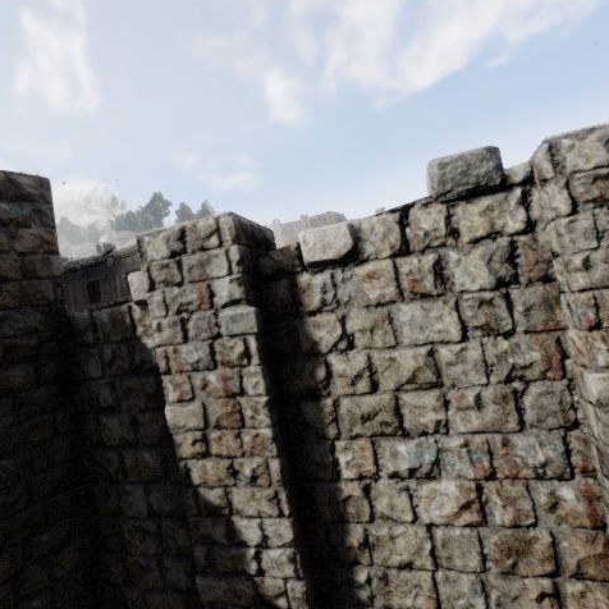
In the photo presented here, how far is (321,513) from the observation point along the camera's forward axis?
4621mm

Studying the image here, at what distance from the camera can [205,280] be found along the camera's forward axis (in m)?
4.53

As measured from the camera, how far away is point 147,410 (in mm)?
5270

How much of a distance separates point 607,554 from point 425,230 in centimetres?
350

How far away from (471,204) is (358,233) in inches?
44.9

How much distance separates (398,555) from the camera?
439 centimetres

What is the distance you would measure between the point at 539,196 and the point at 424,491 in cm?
317

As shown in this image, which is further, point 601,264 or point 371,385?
point 371,385

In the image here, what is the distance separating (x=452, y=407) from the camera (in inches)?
166

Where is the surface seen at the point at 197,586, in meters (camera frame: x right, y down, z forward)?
(-1.23, 3.25, 4.63)

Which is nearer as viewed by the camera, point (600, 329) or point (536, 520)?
point (600, 329)

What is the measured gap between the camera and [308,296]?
461 cm

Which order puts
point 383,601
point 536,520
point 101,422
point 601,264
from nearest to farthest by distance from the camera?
point 601,264 < point 536,520 < point 383,601 < point 101,422

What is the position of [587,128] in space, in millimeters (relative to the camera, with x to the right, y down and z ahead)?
(2363, -1466, 3512)

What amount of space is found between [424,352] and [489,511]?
170 cm

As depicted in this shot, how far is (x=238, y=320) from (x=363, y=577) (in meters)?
3.17

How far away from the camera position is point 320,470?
4615 millimetres

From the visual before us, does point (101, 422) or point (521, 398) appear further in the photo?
point (101, 422)

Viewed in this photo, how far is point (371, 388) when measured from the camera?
4.44 m

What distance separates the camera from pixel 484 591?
13.7ft

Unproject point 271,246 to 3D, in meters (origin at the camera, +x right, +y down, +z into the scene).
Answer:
(-0.44, -0.77, 5.46)

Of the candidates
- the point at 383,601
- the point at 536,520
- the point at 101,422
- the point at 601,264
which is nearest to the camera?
the point at 601,264

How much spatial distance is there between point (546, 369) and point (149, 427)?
465 cm
